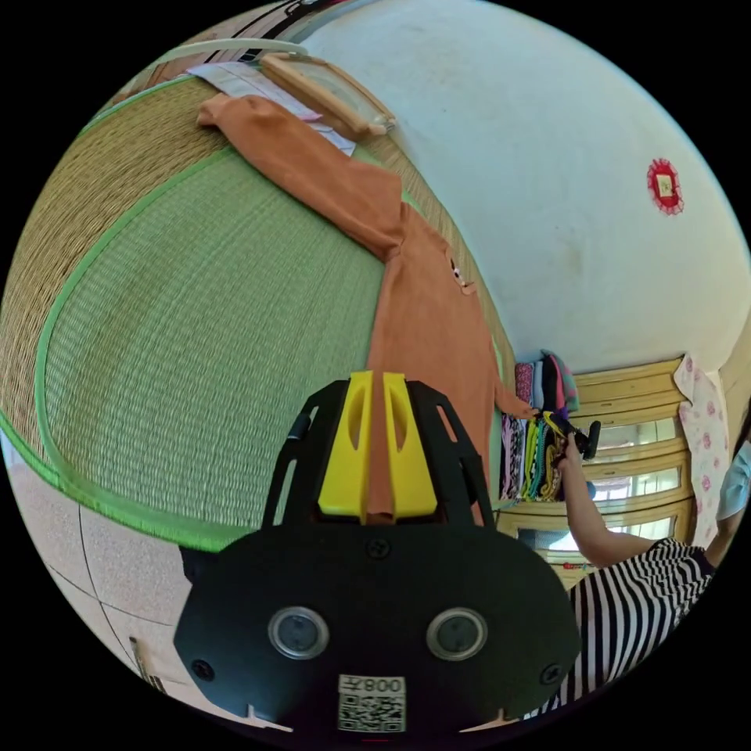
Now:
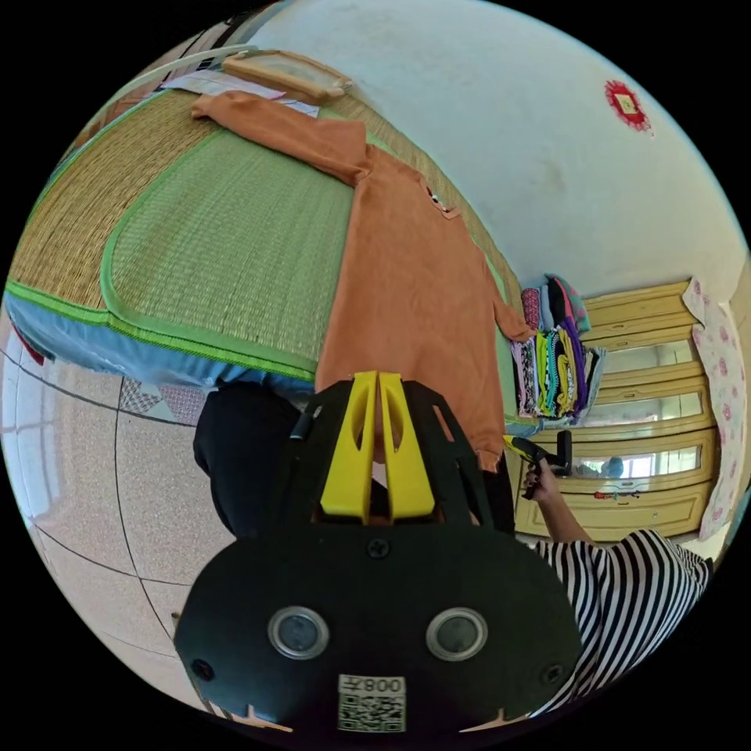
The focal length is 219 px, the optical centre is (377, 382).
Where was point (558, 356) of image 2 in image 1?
[547, 446]
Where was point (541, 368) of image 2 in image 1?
[529, 456]
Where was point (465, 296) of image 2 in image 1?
[472, 393]
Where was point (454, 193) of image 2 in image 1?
[471, 265]
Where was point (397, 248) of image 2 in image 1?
[419, 349]
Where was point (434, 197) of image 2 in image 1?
[456, 271]
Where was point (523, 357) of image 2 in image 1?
[513, 444]
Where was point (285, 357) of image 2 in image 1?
hidden
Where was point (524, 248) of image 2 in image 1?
[527, 325]
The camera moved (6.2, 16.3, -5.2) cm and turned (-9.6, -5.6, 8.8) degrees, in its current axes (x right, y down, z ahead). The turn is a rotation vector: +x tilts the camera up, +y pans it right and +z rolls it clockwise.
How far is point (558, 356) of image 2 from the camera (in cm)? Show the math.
Match in image 1: (547, 446)
Lens distortion: too large to triangulate
Depth ≈ 87.5 cm
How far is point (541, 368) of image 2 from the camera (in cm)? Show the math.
Match in image 1: (529, 456)
Lens distortion: too large to triangulate
Depth ≈ 91.9 cm
